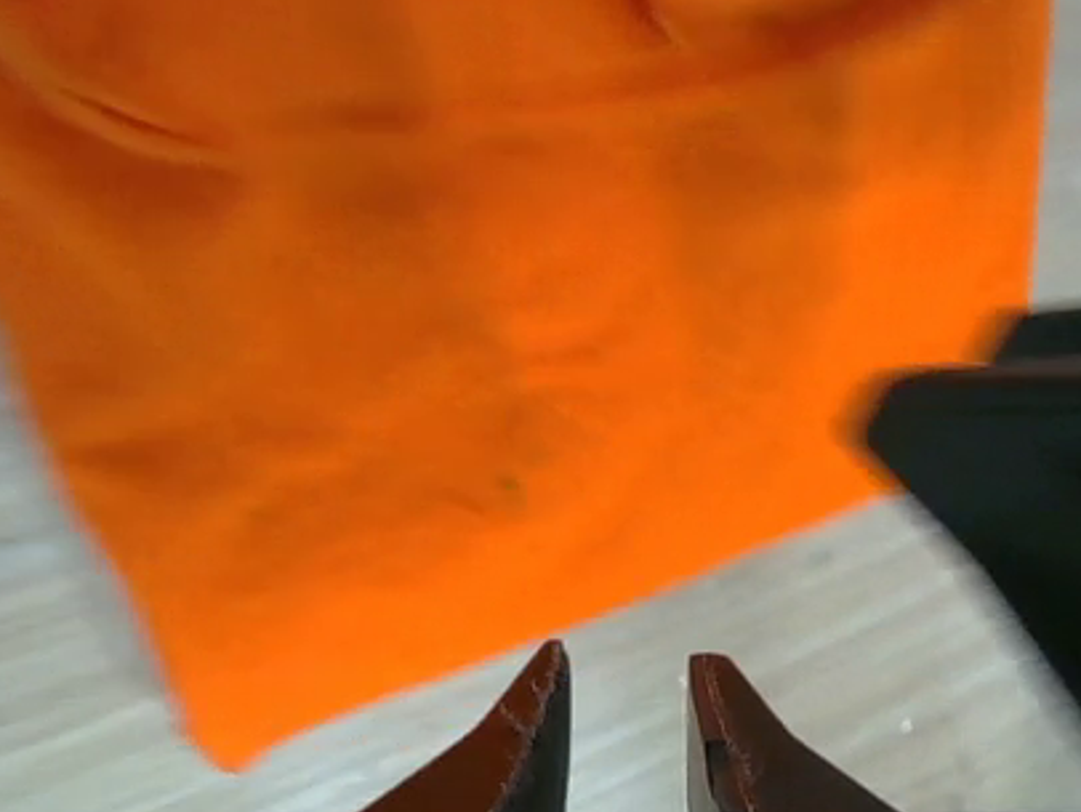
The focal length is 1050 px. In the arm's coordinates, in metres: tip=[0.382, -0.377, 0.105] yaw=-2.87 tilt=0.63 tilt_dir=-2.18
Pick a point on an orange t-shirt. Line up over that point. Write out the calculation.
Orange t-shirt: pixel (445, 259)
Going straight down, the gripper lands at: (458, 483)
Offset right in the image ≈ 0.004 m
Offset up in the image ≈ 0.041 m
Image right, in the arm's axes = (cos(yaw), sin(yaw)) = (cos(-2.87), sin(-2.87)) = (-0.963, -0.268)
Image up, in the arm's axes = (-sin(yaw), cos(yaw)) = (0.268, -0.963)
Move = offset right · image right + offset up · image up = 0.004 · (-0.963, -0.268) + 0.041 · (0.268, -0.963) = (0.007, -0.041) m
Target = tip + move = (0.382, -0.377) + (0.007, -0.041) = (0.389, -0.418) m
Length of the move = √(0.007² + (-0.041)²) = 0.042 m
Lined up before moving (within 0.02 m)? 0.042 ≥ 0.02, so no
